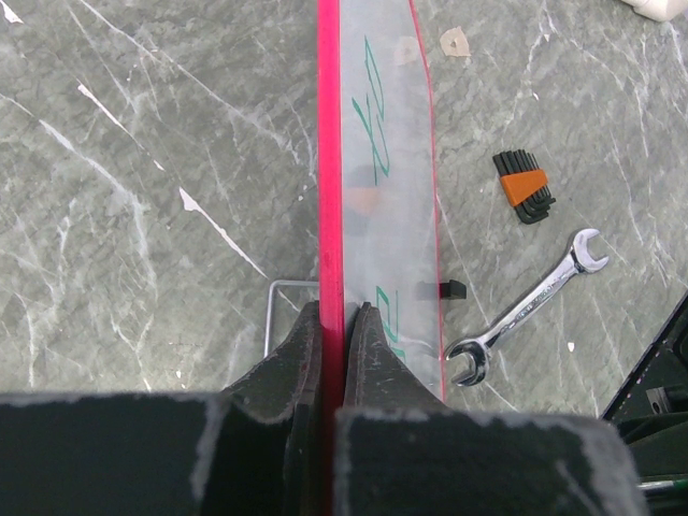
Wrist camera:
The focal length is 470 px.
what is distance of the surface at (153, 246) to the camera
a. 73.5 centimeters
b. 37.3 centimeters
b. 37.3 centimeters
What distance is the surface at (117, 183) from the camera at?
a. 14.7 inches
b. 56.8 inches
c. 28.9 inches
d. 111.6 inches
a. 14.7 inches
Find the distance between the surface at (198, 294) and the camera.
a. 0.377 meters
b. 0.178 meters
a. 0.377 meters
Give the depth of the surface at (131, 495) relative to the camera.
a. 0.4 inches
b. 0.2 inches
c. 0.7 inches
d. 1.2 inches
d. 1.2 inches
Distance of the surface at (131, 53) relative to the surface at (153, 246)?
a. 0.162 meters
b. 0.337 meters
a. 0.162 meters
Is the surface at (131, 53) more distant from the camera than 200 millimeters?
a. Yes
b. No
a. Yes
